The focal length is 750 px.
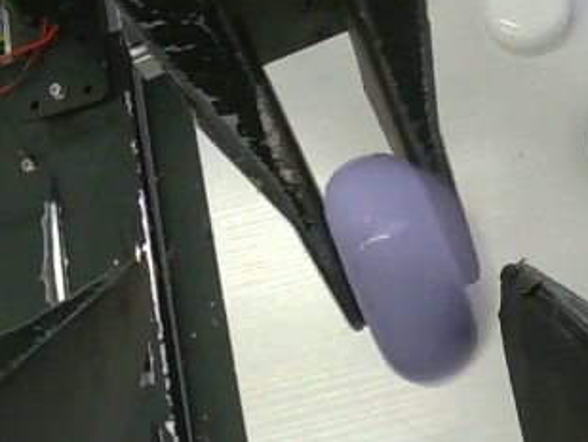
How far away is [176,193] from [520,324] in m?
0.366

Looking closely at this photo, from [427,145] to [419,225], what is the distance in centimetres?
2.2

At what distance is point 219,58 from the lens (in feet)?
0.476

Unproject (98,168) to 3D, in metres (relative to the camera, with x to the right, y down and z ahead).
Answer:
(-0.127, -0.034, 0.490)

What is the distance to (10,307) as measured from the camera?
0.486m

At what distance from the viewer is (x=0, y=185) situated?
1.662ft

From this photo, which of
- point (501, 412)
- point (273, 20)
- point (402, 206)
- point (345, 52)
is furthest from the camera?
point (345, 52)

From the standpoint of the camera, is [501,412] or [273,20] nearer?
[273,20]

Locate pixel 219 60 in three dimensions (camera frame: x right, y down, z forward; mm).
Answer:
(-14, -31, 145)

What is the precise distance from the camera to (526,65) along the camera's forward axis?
426 mm

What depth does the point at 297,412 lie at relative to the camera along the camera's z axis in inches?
16.74

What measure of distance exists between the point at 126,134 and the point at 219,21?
36.0cm

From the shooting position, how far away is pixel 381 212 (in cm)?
14.4

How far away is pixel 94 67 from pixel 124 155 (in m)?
0.064

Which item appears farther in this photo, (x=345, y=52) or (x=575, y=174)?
(x=345, y=52)

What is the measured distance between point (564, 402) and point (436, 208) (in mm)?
50

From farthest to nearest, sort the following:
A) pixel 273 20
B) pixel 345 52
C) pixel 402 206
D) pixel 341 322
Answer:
pixel 345 52 > pixel 341 322 > pixel 273 20 > pixel 402 206

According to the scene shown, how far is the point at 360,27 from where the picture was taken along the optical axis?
0.156 meters

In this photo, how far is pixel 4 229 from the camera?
0.499m

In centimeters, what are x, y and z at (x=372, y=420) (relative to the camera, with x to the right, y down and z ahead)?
(4.3, 11.0, 41.3)

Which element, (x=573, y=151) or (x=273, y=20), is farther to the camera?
(x=573, y=151)

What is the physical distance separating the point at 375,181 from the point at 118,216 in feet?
1.167

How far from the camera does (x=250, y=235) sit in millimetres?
454
